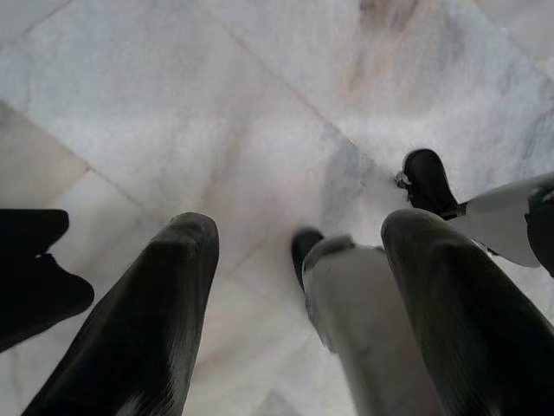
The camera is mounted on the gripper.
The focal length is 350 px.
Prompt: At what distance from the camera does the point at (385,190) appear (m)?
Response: 0.635 metres, roughly.

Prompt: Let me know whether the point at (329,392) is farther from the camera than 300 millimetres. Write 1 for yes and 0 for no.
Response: 1

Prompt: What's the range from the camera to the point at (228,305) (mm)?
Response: It's 641 millimetres away.

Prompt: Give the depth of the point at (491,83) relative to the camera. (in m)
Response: Estimated at 0.626 metres.

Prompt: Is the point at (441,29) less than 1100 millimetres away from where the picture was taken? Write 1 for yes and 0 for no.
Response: 1

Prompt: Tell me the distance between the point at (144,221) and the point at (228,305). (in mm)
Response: Around 213 millimetres.

